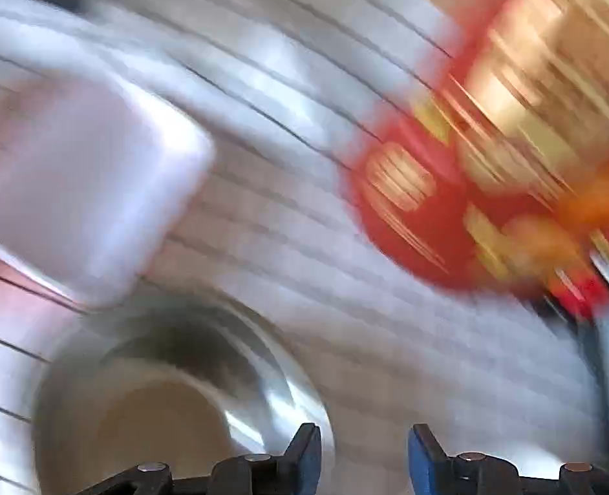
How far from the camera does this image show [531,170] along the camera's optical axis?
1.106 ft

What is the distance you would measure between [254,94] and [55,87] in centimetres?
17.2

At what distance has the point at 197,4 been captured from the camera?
1.237 ft

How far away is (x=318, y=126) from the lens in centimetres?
42.6

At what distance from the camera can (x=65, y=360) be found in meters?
0.255

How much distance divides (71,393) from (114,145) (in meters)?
0.200

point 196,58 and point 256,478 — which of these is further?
point 196,58

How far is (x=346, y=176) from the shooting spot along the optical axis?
46.5 centimetres

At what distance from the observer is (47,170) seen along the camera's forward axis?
0.320 m

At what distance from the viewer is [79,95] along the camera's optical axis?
0.359m

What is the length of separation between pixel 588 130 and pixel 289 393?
0.922ft

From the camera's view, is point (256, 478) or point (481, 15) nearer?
point (256, 478)

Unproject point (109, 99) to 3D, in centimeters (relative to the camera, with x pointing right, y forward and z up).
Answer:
(-16.6, 37.5, 12.9)

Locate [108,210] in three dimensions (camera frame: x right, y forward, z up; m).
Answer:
(-0.145, 0.337, 0.030)

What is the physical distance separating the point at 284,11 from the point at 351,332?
283 mm

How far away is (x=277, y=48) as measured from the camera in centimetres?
39.5

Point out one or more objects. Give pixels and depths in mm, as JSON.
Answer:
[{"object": "checked tablecloth", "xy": [427, 345], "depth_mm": 422}, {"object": "pale square plate", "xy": [84, 185], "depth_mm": 336}, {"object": "steel bowl", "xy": [181, 390], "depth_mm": 290}]

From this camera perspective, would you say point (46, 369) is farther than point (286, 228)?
No
